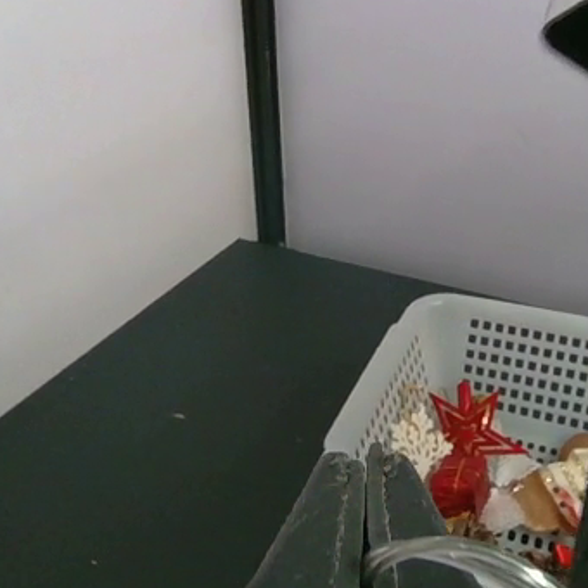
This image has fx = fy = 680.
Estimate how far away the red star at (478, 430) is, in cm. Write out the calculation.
Real size ≈ 5.8 cm
Opposite edges: (458, 389), (490, 454)
Apparent size = √((490 − 458)² + (454 − 389)²) = 72 px
Depth = focal length × real size ÷ apparent size = 680 × 5.8 ÷ 72 = 54.8 cm
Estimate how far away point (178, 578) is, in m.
0.458
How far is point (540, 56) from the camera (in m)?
0.710
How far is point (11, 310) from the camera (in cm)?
58.1
